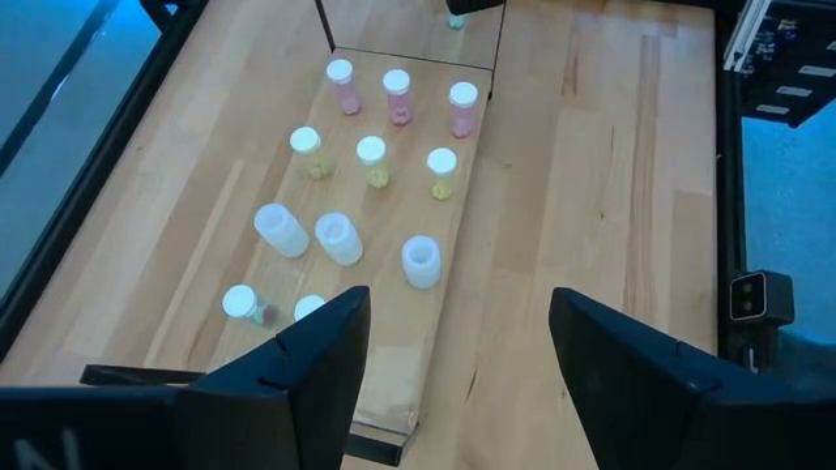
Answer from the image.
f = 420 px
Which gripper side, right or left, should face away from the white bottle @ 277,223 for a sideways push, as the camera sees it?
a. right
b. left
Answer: a
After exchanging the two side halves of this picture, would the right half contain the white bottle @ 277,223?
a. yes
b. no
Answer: a
